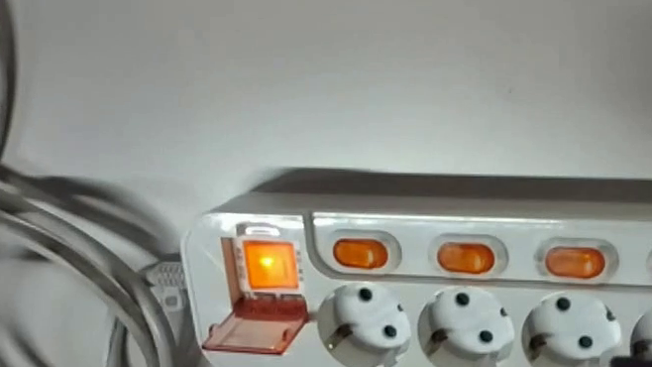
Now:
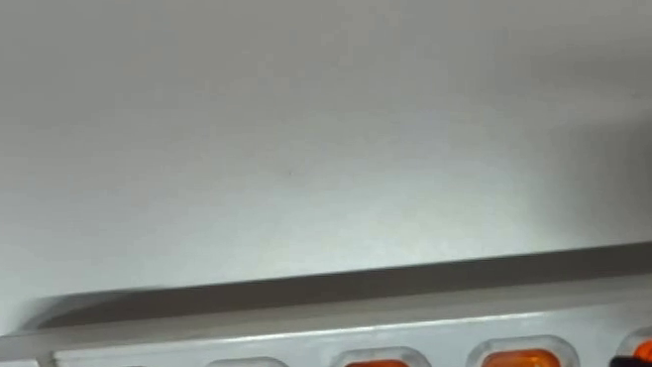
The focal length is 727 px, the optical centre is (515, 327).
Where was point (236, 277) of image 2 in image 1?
[446, 170]
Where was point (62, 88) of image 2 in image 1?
out of view
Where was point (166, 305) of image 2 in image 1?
[382, 186]
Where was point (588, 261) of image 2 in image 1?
out of view
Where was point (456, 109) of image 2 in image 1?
out of view
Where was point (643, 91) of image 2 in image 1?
out of view
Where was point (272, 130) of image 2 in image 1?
[503, 54]
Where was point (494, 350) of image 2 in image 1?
out of view
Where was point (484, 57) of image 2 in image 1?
out of view
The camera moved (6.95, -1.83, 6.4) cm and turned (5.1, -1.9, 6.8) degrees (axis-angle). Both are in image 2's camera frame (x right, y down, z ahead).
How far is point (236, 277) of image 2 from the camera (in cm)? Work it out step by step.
In image 1: (446, 170)
Lens distortion: small
Without the rotation = (446, 170) rotated by (-5.1, 1.9, -6.8) degrees = (457, 244)
Disparity in x = 457 - 236 = 221 px
Pixels from centre = 457 - 515 = -58 px
Depth = (focal length × move right - pixels from centre × move ahead) / disparity = (727 × 6.95 - (-58) × 6.4) / 221 = (5052.65 - (-371.2)) / 221 = 5423.85 / 221 = 24.5 cm
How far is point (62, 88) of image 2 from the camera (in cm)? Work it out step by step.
In image 1: out of view, so can't triangulate
Depth by eye ≈ 23.2 cm
